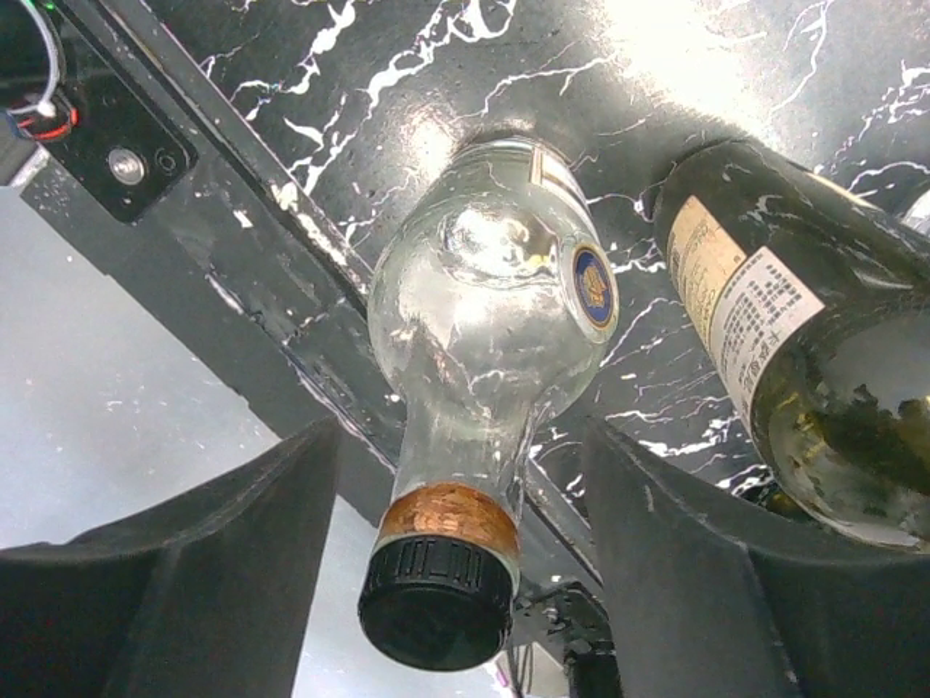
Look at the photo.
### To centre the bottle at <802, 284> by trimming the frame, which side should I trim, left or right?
left

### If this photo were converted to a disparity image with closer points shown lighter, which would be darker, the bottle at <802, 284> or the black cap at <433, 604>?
the bottle

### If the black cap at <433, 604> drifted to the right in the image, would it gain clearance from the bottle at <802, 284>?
no

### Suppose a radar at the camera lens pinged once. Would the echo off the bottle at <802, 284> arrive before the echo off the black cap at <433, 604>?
no

